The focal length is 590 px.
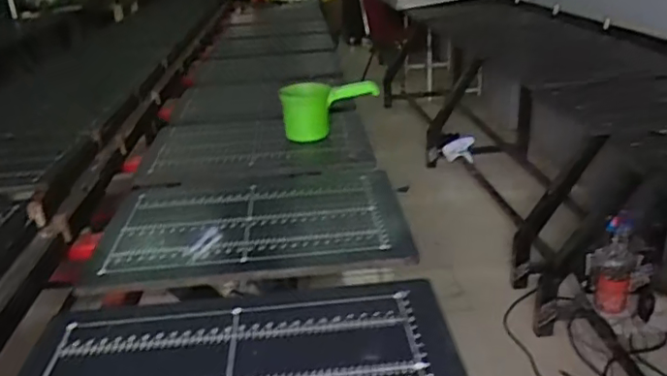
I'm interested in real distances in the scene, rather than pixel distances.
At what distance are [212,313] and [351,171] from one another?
67.0 centimetres

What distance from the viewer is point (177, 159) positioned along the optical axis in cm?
161.5

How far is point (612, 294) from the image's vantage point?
6.814 ft

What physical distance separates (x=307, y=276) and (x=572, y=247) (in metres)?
1.405

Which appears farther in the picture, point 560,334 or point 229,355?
point 560,334

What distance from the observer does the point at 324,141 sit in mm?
1695

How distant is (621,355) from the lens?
204.5 cm

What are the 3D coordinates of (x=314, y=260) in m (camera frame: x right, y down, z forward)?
(-0.034, 0.132, 1.072)

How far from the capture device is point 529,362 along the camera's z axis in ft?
6.835

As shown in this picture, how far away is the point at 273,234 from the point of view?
1.163 metres

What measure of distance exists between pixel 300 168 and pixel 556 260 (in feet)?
3.595

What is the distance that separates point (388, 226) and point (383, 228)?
1.8cm

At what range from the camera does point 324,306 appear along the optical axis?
921mm

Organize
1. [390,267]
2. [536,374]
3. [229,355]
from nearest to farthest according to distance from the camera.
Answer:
[229,355], [390,267], [536,374]

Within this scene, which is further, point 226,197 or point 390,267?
point 226,197

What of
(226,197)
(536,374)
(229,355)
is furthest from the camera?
(536,374)

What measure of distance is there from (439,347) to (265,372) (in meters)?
0.245

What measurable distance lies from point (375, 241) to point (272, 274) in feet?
0.693

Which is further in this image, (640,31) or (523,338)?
(640,31)

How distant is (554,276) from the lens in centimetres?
213.0

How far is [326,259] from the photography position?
3.509 feet

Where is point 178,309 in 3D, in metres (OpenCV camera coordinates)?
(-0.249, 0.196, 0.947)

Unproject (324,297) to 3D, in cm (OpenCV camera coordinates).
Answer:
(-1.5, 17.6, 94.0)
